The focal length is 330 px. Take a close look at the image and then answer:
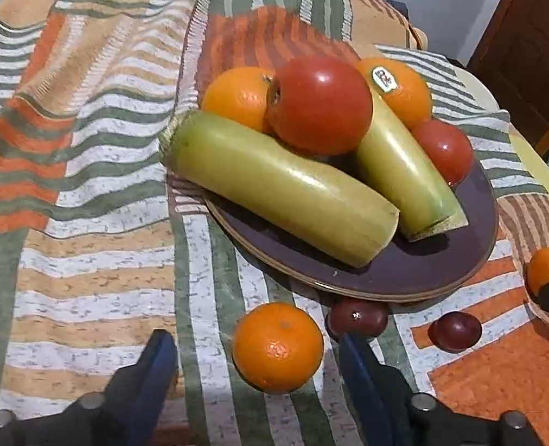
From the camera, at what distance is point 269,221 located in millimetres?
153

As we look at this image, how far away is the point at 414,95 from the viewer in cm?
18.9

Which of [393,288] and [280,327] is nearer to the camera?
[280,327]

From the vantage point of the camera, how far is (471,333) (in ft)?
0.452

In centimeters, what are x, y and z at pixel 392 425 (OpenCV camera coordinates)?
(2.8, 4.6, 6.4)

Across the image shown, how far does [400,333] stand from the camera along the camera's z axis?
0.480ft

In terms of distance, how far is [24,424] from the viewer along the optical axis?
54 millimetres

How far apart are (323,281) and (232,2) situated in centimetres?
37.4

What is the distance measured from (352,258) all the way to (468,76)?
0.423 meters

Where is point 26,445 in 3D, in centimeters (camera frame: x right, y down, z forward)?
(-5.7, 5.1, 4.8)

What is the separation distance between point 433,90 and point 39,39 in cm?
41.9

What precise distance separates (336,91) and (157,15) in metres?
0.265

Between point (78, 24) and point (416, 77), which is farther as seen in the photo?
point (78, 24)

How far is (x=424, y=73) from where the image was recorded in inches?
12.62

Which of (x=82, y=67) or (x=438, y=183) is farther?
(x=82, y=67)

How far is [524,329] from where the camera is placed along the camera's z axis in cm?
15.6

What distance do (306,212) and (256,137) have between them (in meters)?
0.040

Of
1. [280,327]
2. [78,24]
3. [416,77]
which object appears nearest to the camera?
[280,327]

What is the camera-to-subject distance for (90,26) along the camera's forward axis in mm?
287

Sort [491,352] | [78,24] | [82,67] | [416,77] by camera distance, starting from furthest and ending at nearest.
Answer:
[78,24], [82,67], [416,77], [491,352]

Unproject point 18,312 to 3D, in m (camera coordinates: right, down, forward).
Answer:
(-0.116, 0.038, 0.115)

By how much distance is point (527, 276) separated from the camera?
0.603ft

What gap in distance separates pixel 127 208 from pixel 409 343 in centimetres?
15.5
